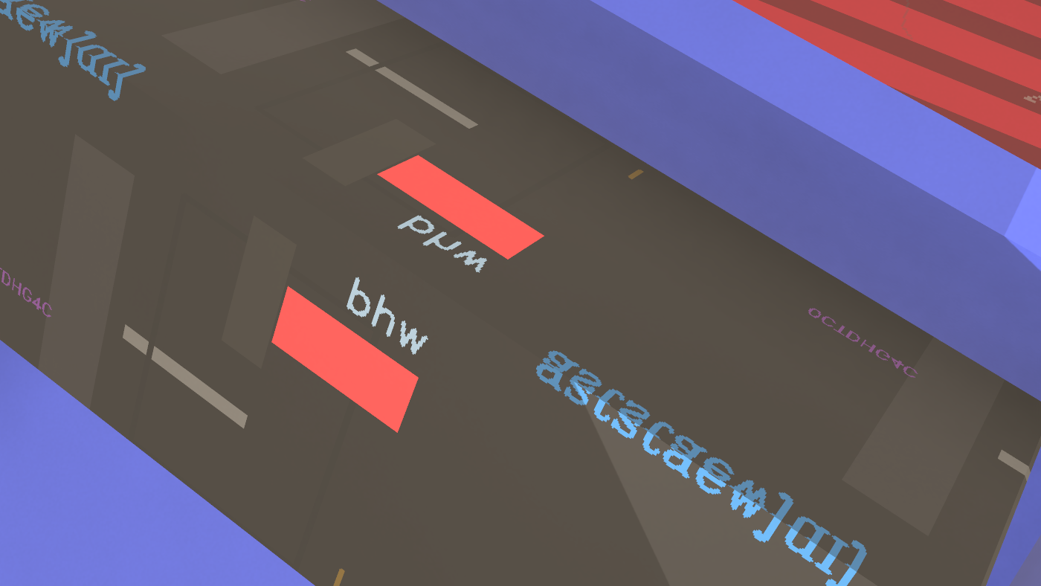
### Work out how far point (980, 528) is from the camera's viewpoint.
187 mm.

### Work out how far point (456, 520) is from the camera's viewpoint.
204 mm.

### Distance to point (1027, 369) exceeds distance to point (293, 117) by how much?
37 mm.

### How far back from the lens is point (204, 357)?
221 mm.

### What is the depth value of point (917, 491)?
189 mm.

### What's the z-distance of point (602, 458) from the camera?
185 mm.

